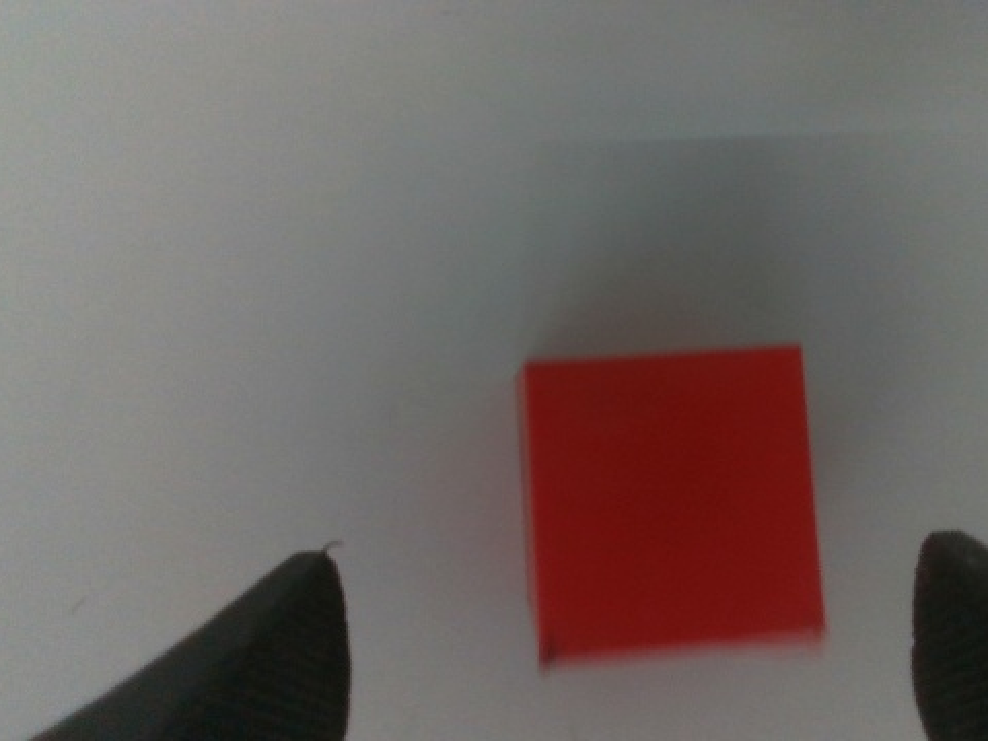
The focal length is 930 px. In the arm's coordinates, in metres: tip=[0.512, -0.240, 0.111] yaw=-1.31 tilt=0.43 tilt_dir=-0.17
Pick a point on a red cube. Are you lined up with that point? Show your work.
Red cube: pixel (667, 505)
Where the gripper would land: (577, 554)
Error right in the image ≈ 0.016 m
Error up in the image ≈ 0.008 m
Image right, in the arm's axes = (cos(yaw), sin(yaw)) = (cos(-1.31), sin(-1.31)) = (0.258, -0.966)
Image up, in the arm's axes = (-sin(yaw), cos(yaw)) = (0.966, 0.258)
Move = error right · image right + error up · image up = 0.016 · (0.258, -0.966) + 0.008 · (0.966, 0.258) = (0.012, -0.013) m
Target = tip + move = (0.512, -0.240) + (0.012, -0.013) = (0.524, -0.253) m
Distance to move = √(0.012² + (-0.013)²) = 0.018 m
Lined up (within 0.02 m)? 0.018 < 0.02, so yes
